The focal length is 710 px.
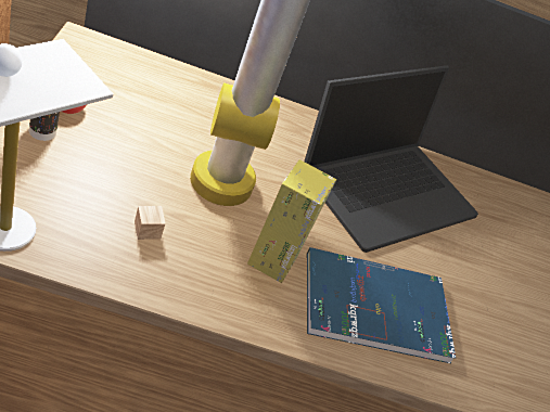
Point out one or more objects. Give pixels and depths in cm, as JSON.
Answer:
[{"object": "cube", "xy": [150, 222], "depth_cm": 112.9}, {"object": "ball", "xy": [4, 60], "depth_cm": 86.5}, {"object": "book", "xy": [378, 306], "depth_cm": 118.2}, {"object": "laptop", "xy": [384, 157], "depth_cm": 148.1}]

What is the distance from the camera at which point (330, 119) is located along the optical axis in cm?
132.5

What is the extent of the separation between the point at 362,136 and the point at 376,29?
30.8 cm

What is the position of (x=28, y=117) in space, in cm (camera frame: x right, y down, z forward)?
(-29.6, -10.6, 86.1)

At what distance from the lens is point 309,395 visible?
2166 mm

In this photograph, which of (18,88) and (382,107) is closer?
(18,88)

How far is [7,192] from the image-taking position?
1.015 m

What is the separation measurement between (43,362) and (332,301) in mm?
1133

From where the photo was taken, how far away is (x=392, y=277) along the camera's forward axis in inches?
48.81

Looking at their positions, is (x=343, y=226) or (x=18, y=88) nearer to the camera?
(x=18, y=88)

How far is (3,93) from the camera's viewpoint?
0.871 metres

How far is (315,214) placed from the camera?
3.483 feet

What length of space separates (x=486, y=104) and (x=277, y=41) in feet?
2.585

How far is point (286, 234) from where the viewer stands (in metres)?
1.108

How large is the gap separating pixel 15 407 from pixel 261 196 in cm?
101.9

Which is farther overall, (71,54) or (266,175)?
(266,175)

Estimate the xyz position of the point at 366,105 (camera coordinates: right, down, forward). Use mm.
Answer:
(174, -191, 1360)

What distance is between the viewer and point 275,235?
3.673ft
